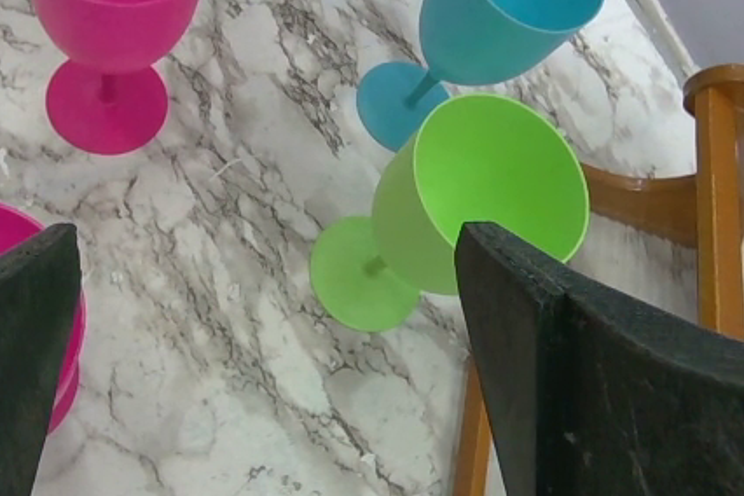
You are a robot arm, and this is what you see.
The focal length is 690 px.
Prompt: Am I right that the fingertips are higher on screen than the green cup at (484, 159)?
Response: no

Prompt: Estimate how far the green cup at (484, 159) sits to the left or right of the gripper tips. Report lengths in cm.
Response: right: 9.9cm

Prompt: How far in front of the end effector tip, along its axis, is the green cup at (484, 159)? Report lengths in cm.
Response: ~12.9cm

